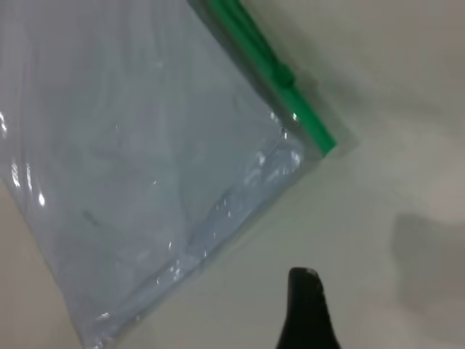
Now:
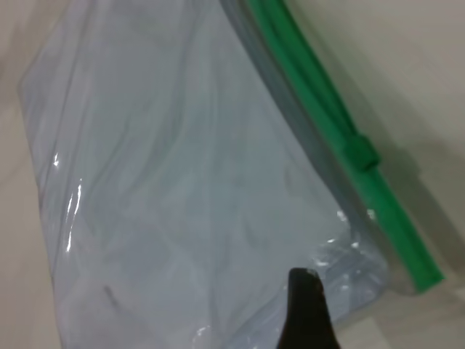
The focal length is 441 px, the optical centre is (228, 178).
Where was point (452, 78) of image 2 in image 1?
[331, 20]
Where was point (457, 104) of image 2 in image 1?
[335, 37]
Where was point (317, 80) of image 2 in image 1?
[244, 26]
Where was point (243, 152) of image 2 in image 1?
[190, 85]
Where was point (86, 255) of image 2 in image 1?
[58, 190]
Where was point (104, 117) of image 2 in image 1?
[51, 69]
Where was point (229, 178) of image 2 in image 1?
[182, 107]
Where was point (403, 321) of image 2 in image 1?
[316, 179]
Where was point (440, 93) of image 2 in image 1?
[325, 30]
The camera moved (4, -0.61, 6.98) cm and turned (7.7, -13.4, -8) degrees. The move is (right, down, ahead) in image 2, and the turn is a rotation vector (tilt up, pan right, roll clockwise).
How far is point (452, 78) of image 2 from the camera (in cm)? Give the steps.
In image 1: (331, 20)
Lens distortion: small
Corrected for the turn = (331, 20) rotated by (-7.7, 13.4, 8) degrees = (461, 97)
Disparity in y = 97 - 78 = 19 px
Pixels from centre = 97 - 178 = -81 px
Depth = (focal length · move down - pixels from centre · move ahead) / disparity = (441 · (-0.61) - (-81) · 6.98) / 19 = (-269.01 - (-565.38)) / 19 = 296.37 / 19 = 15.6 cm
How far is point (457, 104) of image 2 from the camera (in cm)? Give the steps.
In image 1: (335, 37)
Lens distortion: small
Corrected for the turn = (335, 37) rotated by (-7.7, 13.4, 8) degrees = (464, 115)
Disparity in y = 115 - 104 = 11 px
Pixels from centre = 115 - 178 = -63 px
Depth = (focal length · move down - pixels from centre · move ahead) / disparity = (441 · (-0.61) - (-63) · 6.98) / 11 = (-269.01 - (-439.74)) / 11 = 170.73 / 11 = 15.5 cm
